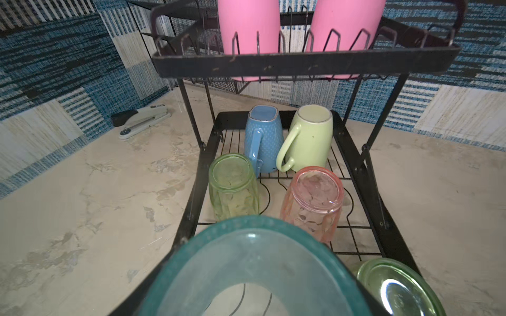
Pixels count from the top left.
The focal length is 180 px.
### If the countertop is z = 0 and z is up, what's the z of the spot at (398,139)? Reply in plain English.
It's 0.0 centimeters up.

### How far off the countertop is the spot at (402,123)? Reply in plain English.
It's 0.0 centimeters up.

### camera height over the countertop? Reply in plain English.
The camera is at 30.2 centimeters.

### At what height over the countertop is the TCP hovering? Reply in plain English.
The drop is 19.9 centimeters.

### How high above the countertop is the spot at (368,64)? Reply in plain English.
It's 24.2 centimeters up.

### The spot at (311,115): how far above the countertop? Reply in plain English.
Its height is 13.2 centimeters.

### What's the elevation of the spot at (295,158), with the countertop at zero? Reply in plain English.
It's 5.9 centimeters up.

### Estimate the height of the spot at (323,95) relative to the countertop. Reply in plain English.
Its height is 3.5 centimeters.

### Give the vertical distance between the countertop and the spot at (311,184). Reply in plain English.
Its height is 11.2 centimeters.

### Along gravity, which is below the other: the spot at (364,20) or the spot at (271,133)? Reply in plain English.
The spot at (271,133) is lower.

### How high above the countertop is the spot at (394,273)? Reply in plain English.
Its height is 10.9 centimeters.

